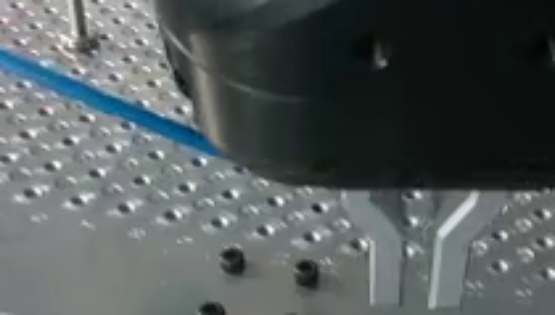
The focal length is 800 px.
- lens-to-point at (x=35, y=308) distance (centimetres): 29.9
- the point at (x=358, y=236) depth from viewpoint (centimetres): 33.8
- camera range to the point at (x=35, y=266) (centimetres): 31.7
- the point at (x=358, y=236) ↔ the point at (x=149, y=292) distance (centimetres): 9.0
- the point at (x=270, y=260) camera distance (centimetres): 32.4
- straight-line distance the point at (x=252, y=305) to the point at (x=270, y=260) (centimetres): 2.6
